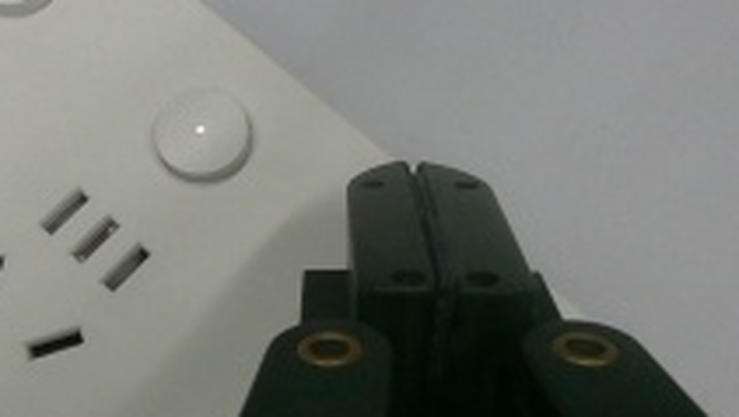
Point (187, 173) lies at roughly 11 centimetres from the camera.
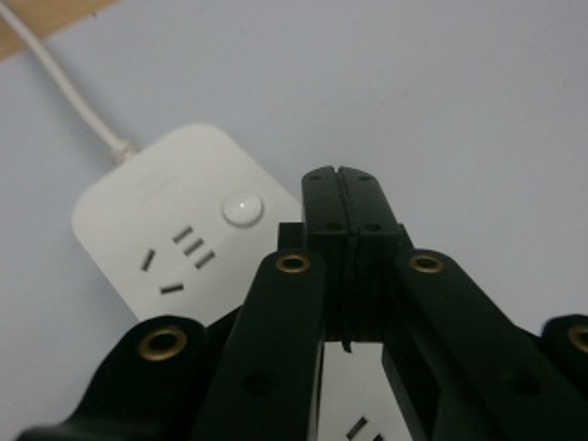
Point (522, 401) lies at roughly 5 centimetres from the camera.
